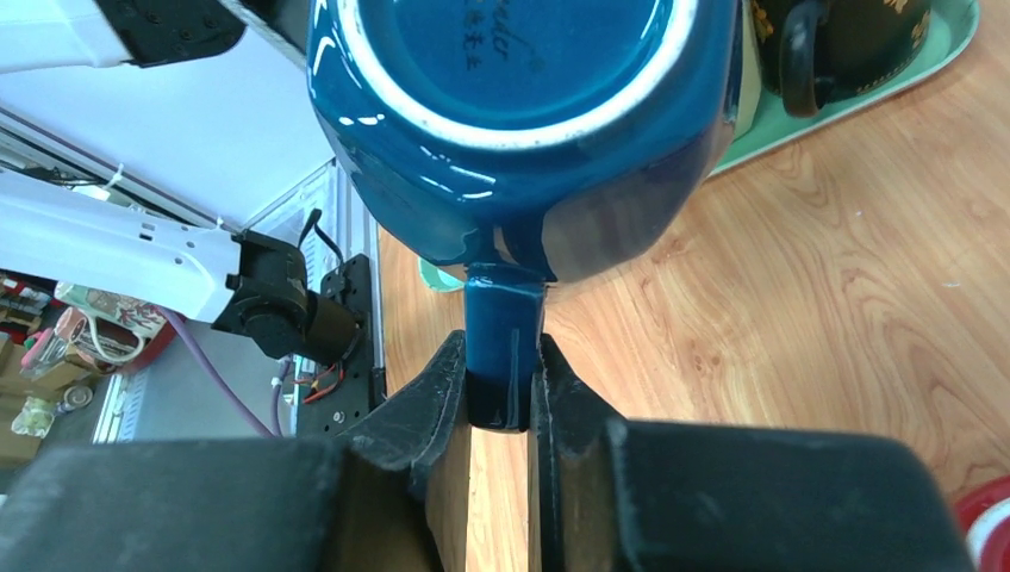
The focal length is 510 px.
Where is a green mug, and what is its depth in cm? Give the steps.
Position in the image: (836, 44)
Edge pixels: (761, 58), (914, 58)
Size in pixels = 914 - 761 = 153 px
Actual size ≈ 9.9 cm
Depth = focal length × actual size / size in pixels = 510 × 9.9 / 153 = 33.0 cm
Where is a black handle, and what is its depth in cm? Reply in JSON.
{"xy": [804, 100], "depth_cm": 29.1}
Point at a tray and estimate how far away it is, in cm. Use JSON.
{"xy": [777, 128], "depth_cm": 36.8}
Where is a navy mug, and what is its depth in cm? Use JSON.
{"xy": [528, 116], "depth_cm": 6.9}
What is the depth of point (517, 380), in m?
0.11
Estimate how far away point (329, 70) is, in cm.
7.0
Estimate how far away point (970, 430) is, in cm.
24.9
